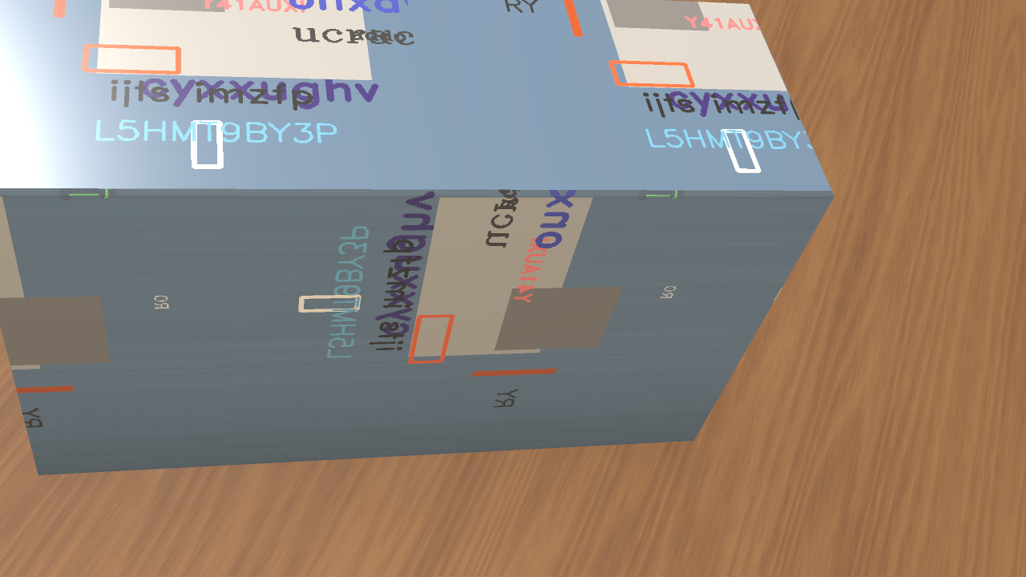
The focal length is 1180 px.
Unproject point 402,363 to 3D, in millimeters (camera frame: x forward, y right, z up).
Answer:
(259, -24, -16)

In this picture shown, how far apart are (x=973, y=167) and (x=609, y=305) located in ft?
0.678

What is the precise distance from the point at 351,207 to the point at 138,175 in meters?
0.038

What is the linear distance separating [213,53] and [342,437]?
0.319ft

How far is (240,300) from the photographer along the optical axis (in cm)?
23.2

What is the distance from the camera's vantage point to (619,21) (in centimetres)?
25.9

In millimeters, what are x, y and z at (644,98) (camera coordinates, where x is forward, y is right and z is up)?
(244, 27, 39)

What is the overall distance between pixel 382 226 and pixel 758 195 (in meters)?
0.074

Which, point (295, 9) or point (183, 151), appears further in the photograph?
point (295, 9)

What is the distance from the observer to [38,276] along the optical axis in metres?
0.216

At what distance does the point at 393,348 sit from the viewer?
0.831 feet

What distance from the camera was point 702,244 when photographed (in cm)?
24.2

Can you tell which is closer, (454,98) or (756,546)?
(454,98)

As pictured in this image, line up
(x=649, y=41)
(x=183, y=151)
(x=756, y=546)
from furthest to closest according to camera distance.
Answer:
(x=756, y=546)
(x=649, y=41)
(x=183, y=151)

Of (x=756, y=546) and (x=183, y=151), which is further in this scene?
(x=756, y=546)

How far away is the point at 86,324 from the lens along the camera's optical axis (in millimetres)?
230

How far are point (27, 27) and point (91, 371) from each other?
0.069 metres

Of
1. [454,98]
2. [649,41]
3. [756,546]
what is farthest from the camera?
[756,546]

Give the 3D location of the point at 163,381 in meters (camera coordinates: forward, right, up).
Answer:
(0.249, -0.074, -0.020)

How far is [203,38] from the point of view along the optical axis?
0.231 m

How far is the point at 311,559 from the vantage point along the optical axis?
27.0cm

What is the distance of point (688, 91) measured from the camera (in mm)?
248
